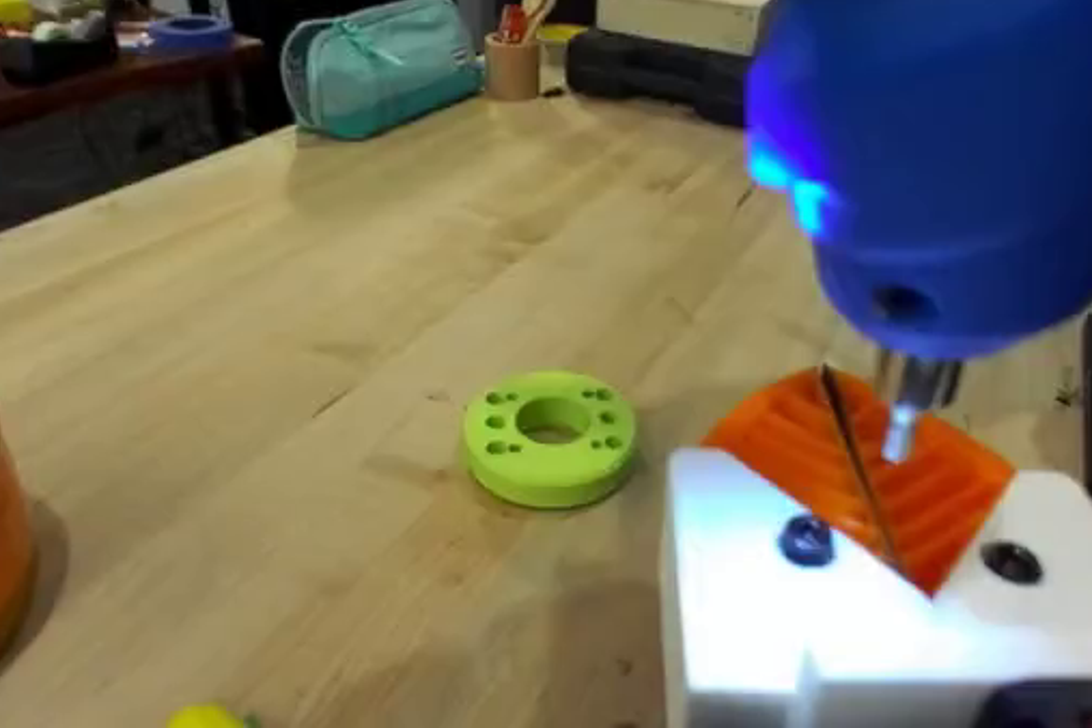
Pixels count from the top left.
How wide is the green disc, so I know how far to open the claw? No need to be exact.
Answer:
Roughly 83 millimetres.
